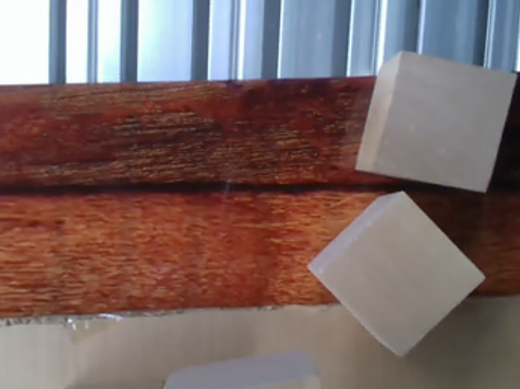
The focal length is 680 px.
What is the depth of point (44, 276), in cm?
39.9
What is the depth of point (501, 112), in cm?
33.4
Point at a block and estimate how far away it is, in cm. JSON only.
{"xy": [392, 266], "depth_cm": 34.1}
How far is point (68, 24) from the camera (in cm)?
38.4
